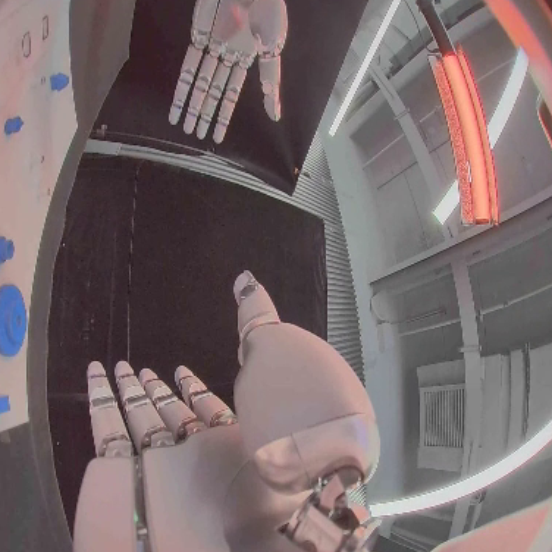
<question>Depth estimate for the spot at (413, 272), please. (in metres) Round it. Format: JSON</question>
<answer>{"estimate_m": 1.7}</answer>
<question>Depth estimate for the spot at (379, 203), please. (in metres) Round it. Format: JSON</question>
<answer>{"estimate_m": 2.4}</answer>
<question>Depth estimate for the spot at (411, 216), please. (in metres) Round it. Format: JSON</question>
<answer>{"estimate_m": 2.2}</answer>
